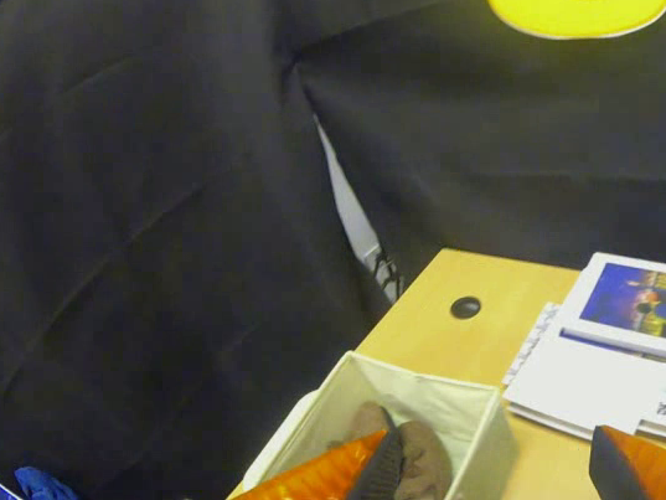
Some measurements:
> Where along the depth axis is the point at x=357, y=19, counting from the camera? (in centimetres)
72.9
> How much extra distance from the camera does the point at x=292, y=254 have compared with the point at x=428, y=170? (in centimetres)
21.8
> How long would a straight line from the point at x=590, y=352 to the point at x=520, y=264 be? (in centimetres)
32.8
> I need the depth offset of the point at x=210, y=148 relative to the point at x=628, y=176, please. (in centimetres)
34.9
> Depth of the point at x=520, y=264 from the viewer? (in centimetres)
70.2
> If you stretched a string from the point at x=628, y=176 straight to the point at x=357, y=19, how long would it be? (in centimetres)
64.2
